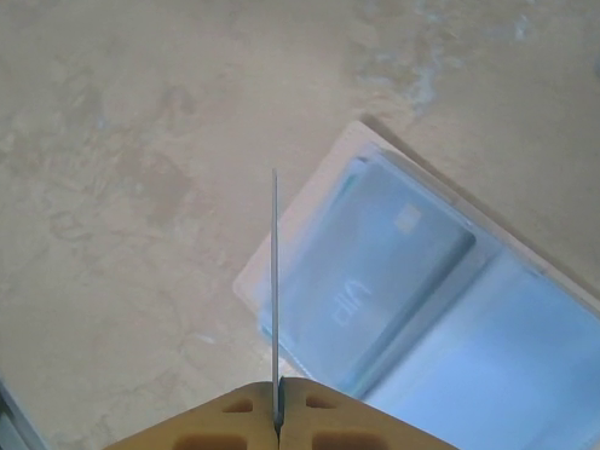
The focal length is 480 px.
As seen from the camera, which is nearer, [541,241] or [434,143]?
[541,241]

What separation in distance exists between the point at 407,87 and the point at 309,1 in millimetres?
76

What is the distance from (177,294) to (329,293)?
102 mm

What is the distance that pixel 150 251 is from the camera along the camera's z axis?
0.940 feet

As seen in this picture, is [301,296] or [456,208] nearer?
[456,208]

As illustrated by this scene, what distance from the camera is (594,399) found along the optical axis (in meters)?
0.167

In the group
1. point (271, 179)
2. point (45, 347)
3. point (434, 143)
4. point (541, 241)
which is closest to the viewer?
point (541, 241)

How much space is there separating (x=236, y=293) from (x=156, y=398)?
0.084 m

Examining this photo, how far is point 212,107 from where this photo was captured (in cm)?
27.3

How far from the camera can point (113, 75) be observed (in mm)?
322

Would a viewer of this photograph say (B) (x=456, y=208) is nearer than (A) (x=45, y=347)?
Yes

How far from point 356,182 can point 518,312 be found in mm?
84

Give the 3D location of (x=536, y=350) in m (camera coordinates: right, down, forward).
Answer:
(0.087, 0.046, 0.177)

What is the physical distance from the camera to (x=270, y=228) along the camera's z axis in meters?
0.245

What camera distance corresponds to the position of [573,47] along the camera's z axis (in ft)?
0.605

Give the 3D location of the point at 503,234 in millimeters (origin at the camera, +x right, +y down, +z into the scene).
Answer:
(80, 4, 190)

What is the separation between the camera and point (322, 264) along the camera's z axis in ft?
0.718

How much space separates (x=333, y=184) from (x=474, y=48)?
0.083 meters

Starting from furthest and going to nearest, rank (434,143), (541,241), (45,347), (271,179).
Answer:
(45,347) → (271,179) → (434,143) → (541,241)

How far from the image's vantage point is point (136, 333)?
28.6 cm

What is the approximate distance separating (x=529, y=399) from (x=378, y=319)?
62mm

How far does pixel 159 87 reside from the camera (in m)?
0.297

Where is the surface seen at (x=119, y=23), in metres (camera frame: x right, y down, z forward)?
(-0.125, -0.139, 0.325)
